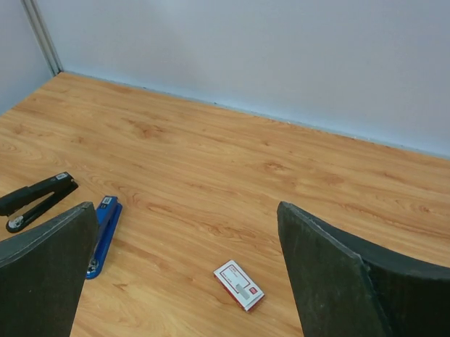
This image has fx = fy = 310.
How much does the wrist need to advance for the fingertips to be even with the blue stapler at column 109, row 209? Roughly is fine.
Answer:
roughly 22 centimeters
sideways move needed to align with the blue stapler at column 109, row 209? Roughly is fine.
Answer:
14 centimeters left
